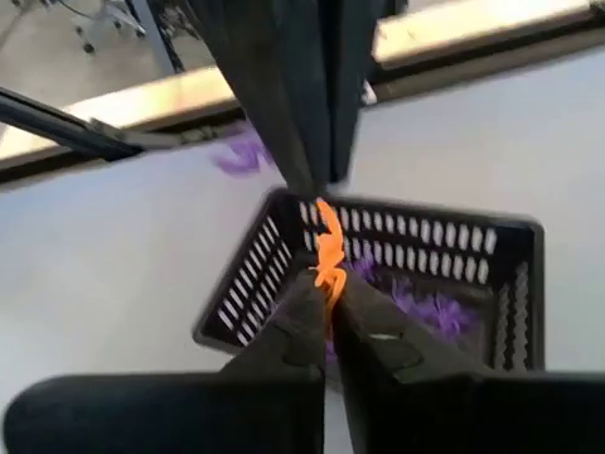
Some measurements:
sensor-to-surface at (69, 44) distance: 2458 mm
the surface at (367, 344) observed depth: 69 mm
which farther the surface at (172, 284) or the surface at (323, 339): the surface at (172, 284)
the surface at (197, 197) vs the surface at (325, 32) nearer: the surface at (325, 32)
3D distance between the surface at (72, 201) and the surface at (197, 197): 126 mm
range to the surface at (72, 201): 368 mm
